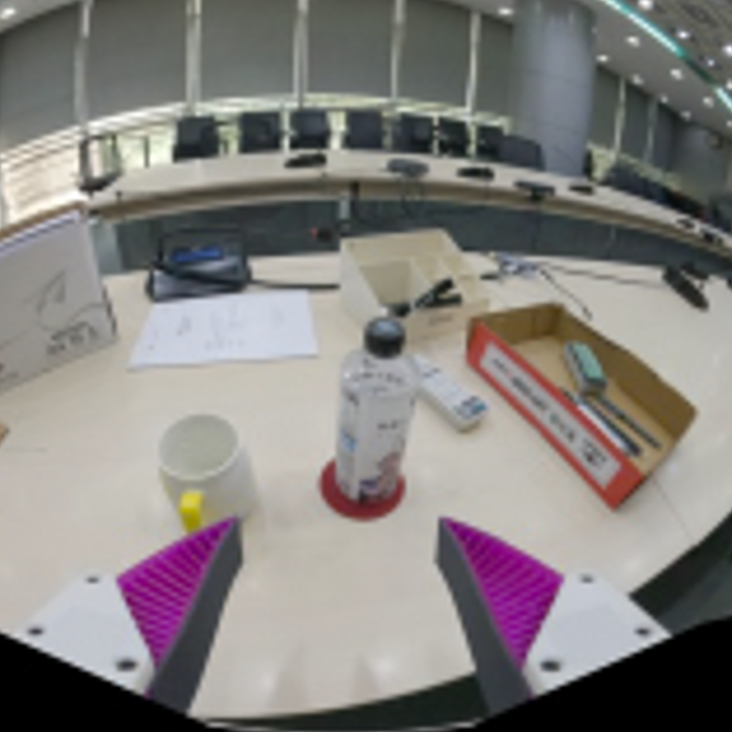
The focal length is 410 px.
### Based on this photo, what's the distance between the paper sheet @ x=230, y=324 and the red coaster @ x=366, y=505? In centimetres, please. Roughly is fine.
~40 centimetres

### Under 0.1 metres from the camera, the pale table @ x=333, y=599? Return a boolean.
False

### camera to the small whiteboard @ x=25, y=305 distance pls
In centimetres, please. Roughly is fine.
~44 centimetres

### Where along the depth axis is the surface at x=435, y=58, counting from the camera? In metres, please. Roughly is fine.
~4.61 metres

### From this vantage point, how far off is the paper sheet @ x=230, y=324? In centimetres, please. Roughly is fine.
~65 centimetres

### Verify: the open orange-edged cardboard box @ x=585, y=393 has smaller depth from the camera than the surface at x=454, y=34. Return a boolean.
True

